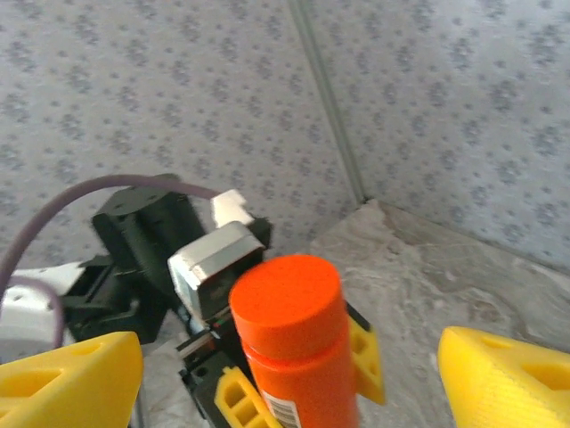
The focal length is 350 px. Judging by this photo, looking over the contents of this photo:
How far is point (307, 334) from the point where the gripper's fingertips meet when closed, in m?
0.04

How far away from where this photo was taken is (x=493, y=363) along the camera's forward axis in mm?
70

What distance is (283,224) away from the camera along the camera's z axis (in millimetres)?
929

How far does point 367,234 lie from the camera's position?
0.84m

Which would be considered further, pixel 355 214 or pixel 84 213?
pixel 355 214

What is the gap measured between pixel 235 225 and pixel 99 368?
114 mm

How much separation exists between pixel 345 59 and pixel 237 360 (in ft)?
2.34

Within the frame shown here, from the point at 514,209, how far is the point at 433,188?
174 mm

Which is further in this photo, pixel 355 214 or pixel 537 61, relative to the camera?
pixel 355 214

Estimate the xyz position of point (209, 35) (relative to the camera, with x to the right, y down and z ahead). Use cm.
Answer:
(-15.8, -36.9, 71.2)

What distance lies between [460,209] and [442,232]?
6.6cm

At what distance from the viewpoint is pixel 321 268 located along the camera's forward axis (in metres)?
0.15

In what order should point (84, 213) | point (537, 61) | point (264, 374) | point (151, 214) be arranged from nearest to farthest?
1. point (264, 374)
2. point (151, 214)
3. point (537, 61)
4. point (84, 213)

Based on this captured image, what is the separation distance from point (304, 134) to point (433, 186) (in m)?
0.33

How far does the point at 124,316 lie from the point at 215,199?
0.438 feet

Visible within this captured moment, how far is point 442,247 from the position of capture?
2.332 ft

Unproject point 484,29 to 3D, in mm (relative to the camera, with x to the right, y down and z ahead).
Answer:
(272, -253, 473)

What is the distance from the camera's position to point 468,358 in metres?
0.08

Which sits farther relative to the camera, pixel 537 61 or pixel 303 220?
pixel 303 220

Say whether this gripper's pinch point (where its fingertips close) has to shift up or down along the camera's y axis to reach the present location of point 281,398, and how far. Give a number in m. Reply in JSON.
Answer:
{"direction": "down", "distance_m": 0.044}

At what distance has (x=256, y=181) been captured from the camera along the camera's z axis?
33.69 inches

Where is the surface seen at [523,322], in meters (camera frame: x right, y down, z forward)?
(0.360, 0.164, 0.523)

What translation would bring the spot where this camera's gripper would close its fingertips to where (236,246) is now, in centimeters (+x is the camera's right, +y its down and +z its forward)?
(-2.6, -1.9, 8.2)

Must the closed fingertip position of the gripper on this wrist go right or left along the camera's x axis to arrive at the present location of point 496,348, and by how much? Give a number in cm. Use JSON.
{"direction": "right", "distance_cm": 4.6}

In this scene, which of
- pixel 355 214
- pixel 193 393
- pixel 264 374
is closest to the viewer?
pixel 264 374

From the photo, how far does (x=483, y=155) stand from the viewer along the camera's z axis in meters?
0.59

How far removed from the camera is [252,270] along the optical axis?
16.2 centimetres
